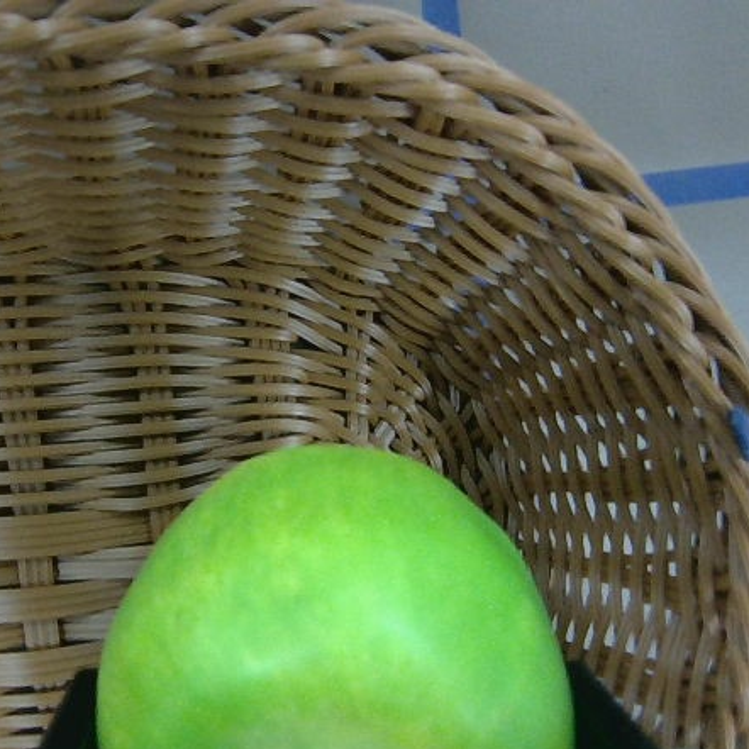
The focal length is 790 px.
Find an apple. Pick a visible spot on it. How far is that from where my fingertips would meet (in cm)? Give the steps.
Where the fingertips would meet: pixel (325, 690), depth ≈ 16.0 cm
Apple: pixel (329, 644), depth ≈ 11.9 cm
Ahead = object depth - fingertip depth = 11.9 - 16.0 = -4.1 cm
Right of the fingertips ≈ -0.2 cm
Down from the fingertips ≈ -2.2 cm
Straight-line distance = sqrt(ahead^2 + right^2 + down^2) = sqrt((-4.1)^2 + (-0.2)^2 + (-2.2)^2) = 4.7 cm
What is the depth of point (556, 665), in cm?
13.4
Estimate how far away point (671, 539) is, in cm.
17.7
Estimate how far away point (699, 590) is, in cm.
17.3
